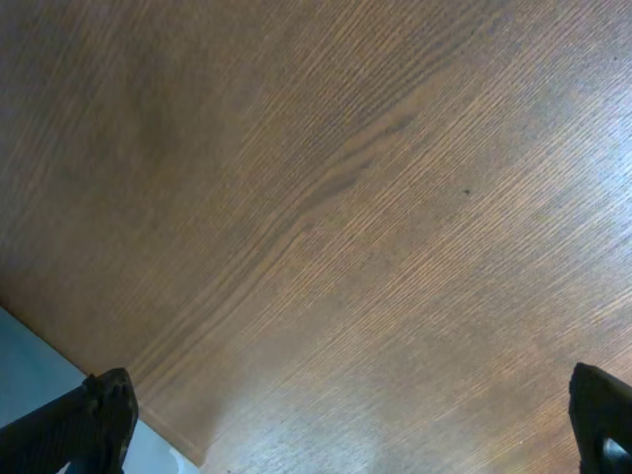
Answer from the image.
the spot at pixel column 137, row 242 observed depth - 33.8 centimeters
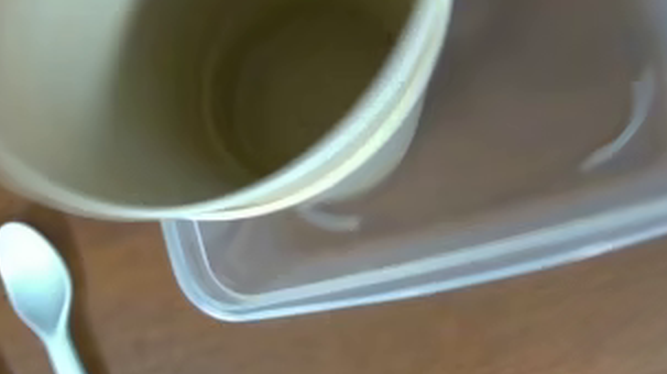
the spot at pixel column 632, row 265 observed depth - 28.8 centimeters
